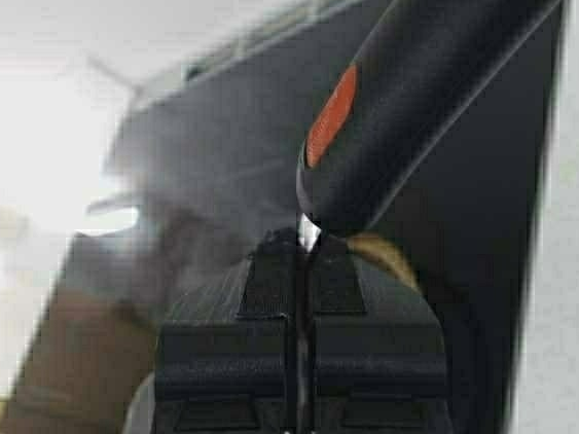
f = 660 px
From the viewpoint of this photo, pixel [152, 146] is 90 cm away.
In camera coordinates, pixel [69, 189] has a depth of 109 cm.
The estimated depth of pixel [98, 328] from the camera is 80 cm.
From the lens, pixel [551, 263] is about 39 cm away.
